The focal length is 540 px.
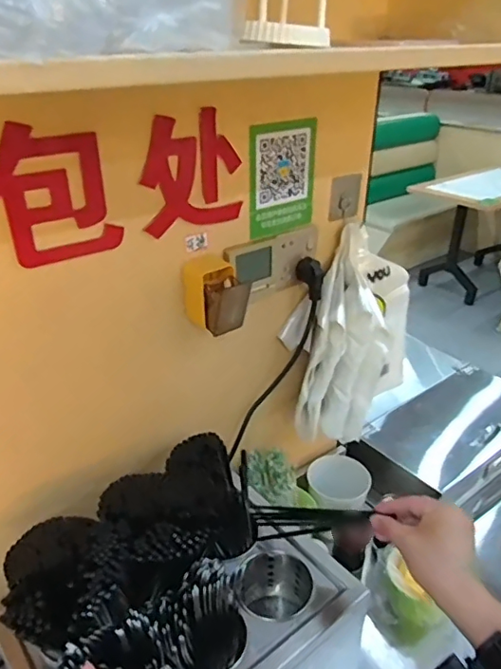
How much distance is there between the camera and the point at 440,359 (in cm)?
142.5

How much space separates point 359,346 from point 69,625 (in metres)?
0.55

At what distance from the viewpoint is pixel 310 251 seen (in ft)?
2.71

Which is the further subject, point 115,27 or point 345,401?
point 345,401

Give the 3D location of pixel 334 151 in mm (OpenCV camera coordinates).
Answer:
(124, -270, 800)

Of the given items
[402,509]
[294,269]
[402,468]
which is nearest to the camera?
[402,509]

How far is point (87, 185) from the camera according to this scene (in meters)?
0.57

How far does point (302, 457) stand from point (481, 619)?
0.63 meters

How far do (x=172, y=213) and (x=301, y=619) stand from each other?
0.53m

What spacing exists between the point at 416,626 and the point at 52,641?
58.1 centimetres

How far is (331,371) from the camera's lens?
2.829 ft

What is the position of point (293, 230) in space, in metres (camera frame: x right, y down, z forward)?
(0.064, -0.154, 0.796)

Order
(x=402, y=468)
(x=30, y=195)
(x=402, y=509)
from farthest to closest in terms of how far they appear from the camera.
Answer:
(x=402, y=468) → (x=402, y=509) → (x=30, y=195)

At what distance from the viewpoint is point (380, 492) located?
117.2 cm

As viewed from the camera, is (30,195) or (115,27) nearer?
(115,27)

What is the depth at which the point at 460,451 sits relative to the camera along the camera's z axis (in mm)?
1146

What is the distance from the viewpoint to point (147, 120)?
0.59m

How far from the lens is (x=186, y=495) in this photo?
2.185ft

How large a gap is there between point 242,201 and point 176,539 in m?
0.43

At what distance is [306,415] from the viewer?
0.91 m

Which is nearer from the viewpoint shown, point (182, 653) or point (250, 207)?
point (182, 653)

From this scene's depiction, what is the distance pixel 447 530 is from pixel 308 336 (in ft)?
1.28

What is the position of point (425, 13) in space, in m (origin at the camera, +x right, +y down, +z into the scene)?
(0.258, -0.474, 0.811)
